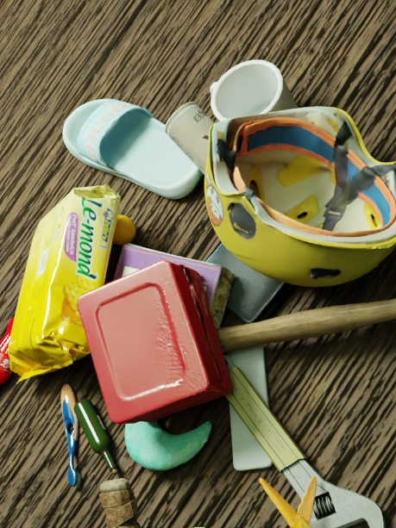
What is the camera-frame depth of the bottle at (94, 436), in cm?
95.6
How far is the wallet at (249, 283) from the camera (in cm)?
94.5
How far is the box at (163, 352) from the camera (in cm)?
87.5
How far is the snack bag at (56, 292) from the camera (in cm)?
99.7
